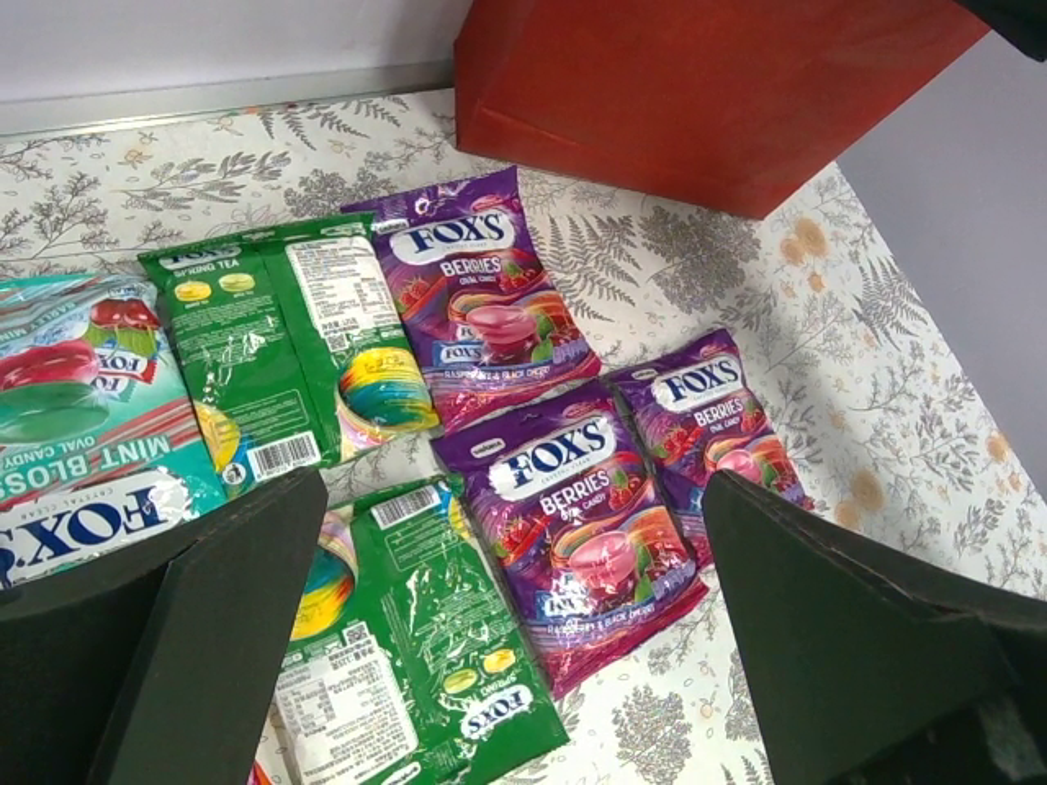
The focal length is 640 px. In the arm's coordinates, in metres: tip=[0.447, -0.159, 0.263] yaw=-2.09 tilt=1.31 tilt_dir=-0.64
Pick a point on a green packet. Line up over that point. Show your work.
Green packet: at (409, 682)
Spot straight below the gripper: (345, 587)
Offset right in the picture ≈ 0.039 m
Offset up in the picture ≈ -0.046 m
Picture right, in the arm's axes = (cos(yaw), sin(yaw)) = (cos(-2.09), sin(-2.09)) = (-0.496, -0.868)
Picture up, in the arm's axes = (-sin(yaw), cos(yaw)) = (0.868, -0.496)
Move = offset right * picture right + offset up * picture up = 0.039 * (-0.496, -0.868) + (-0.046) * (0.868, -0.496) = (-0.059, -0.011) m
Goal = tip + move = (0.447, -0.159) + (-0.059, -0.011) = (0.388, -0.170) m
Length of the move = sqrt((-0.059)^2 + (-0.011)^2) = 0.060 m
Lined up before the move (within 0.02 m)? 0.060 >= 0.02, so no
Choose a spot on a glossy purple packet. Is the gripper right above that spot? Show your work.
Glossy purple packet: at (704, 424)
Spot straight below the gripper: (345, 587)
Offset right in the picture ≈ 0.245 m
Offset up in the picture ≈ 0.128 m
Picture right, in the arm's axes = (cos(yaw), sin(yaw)) = (cos(-2.09), sin(-2.09)) = (-0.496, -0.868)
Picture up, in the arm's axes = (-sin(yaw), cos(yaw)) = (0.868, -0.496)
Move = offset right * picture right + offset up * picture up = 0.245 * (-0.496, -0.868) + 0.128 * (0.868, -0.496) = (-0.010, -0.276) m
Goal = tip + move = (0.447, -0.159) + (-0.010, -0.276) = (0.437, -0.435) m
Length of the move = sqrt((-0.010)^2 + (-0.276)^2) = 0.276 m
Lined up (within 0.02 m)? 0.276 >= 0.02, so no
